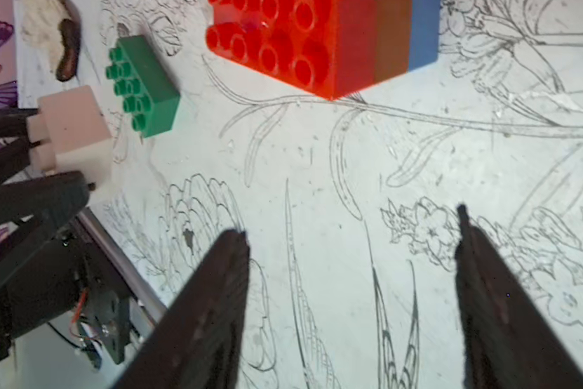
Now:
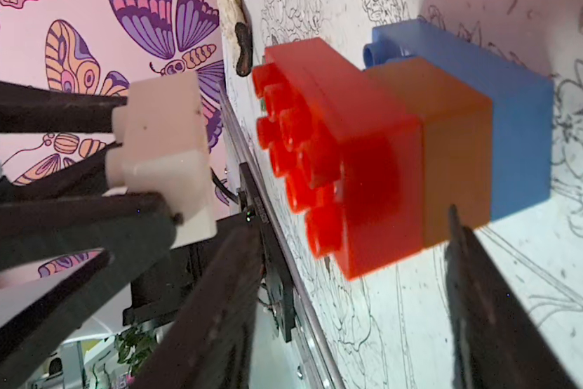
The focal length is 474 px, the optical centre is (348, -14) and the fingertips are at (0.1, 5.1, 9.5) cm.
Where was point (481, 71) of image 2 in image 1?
out of view
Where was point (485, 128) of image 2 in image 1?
[407, 0]
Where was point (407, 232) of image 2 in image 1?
[366, 66]
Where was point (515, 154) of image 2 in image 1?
[422, 23]
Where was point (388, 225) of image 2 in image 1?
[355, 59]
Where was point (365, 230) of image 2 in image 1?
[342, 61]
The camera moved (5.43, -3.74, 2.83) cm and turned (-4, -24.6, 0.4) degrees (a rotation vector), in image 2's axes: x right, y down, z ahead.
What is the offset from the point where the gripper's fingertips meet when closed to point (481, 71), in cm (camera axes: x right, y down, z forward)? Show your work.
Match in image 1: out of view, so can't triangulate
Depth by eye ≈ 12.7 cm
Right of the camera ≈ 3.6 cm
Down from the camera ≈ 2.1 cm
From the fingertips = (right, down, depth) − fingertips = (3.6, 2.1, 12.7) − (0.1, 5.1, 9.5) = (3.5, -3.0, 3.2) cm
Between the fingers? no
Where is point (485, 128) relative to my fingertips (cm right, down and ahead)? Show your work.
Match in image 1: (407, 0)
Lens distortion: small
Without the rotation = (407, 0) rotated by (4, 24.6, -0.4) degrees = (641, -35)
Parallax in y = -35 − 128 = -163 px
Pixels from centre = -35 − (-14) = -21 px
Depth = (focal length × move down − pixels from centre × move ahead) ÷ parallax = (474 × (-3.74) − (-21) × 2.83) ÷ (-163) = (-1772.76 − (-59.43)) ÷ (-163) = -1713.33 ÷ (-163) = 10.5 cm
Right of the camera ≈ 3.0 cm
Down from the camera ≈ 2.9 cm
From the fingertips = (right, down, depth) − fingertips = (3.0, 2.9, 10.5) − (0.1, 5.1, 9.5) = (2.9, -2.2, 1.0) cm
Between the fingers? no
